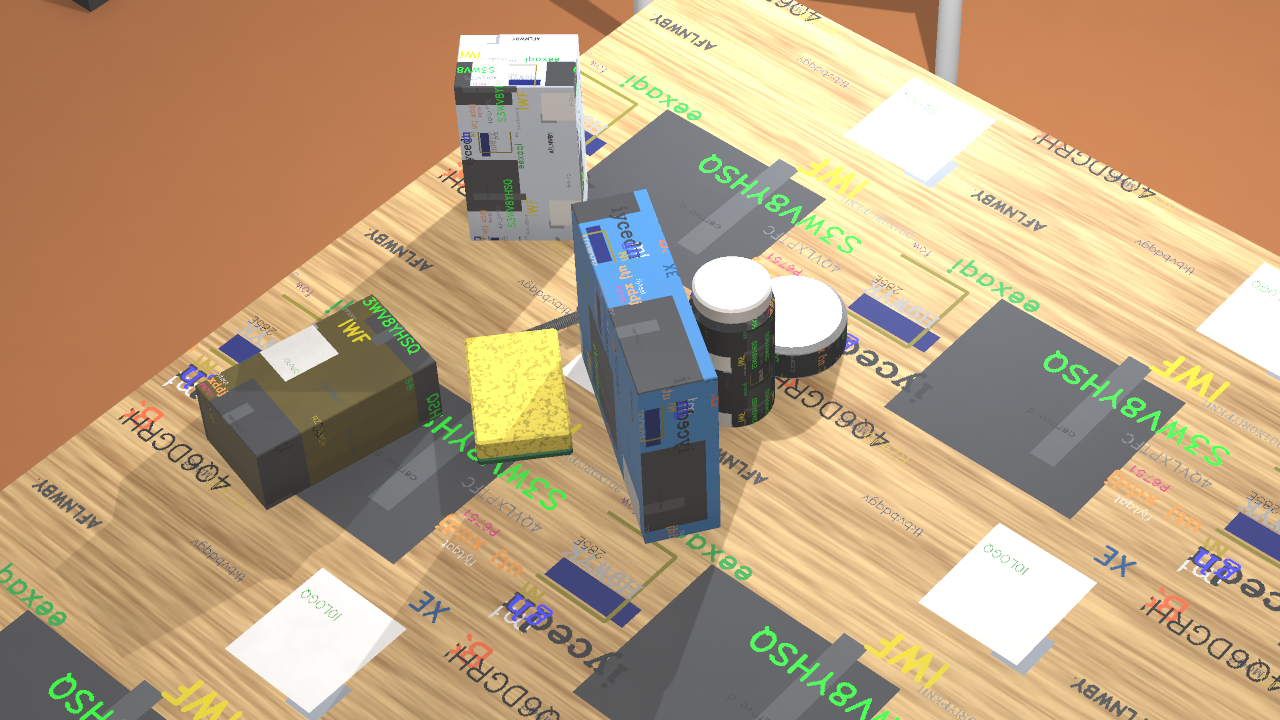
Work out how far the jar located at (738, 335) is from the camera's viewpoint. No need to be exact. around 2.0 metres
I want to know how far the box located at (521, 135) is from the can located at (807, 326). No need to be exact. around 0.3 metres
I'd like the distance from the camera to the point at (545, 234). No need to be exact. around 2.2 metres
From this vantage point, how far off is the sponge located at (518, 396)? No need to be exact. around 2.1 metres
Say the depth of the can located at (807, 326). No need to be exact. around 2.1 metres
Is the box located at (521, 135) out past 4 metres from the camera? no
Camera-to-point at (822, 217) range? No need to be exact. around 2.3 metres
